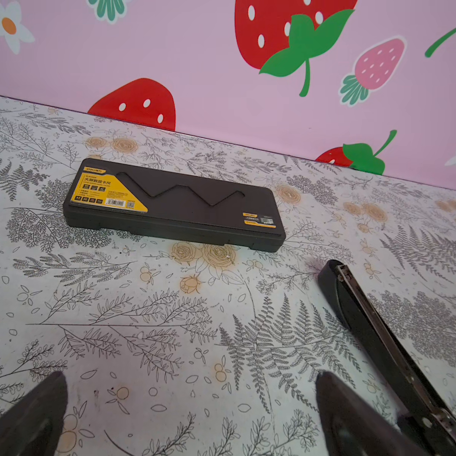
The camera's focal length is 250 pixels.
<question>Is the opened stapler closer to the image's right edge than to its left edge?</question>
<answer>yes</answer>
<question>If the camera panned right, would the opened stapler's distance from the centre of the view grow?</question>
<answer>no</answer>
